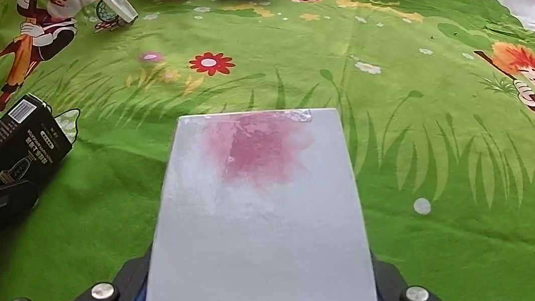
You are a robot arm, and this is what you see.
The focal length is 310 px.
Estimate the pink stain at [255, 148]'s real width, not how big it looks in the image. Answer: ~3.7 centimeters
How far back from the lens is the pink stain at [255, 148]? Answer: ~11.0 centimeters
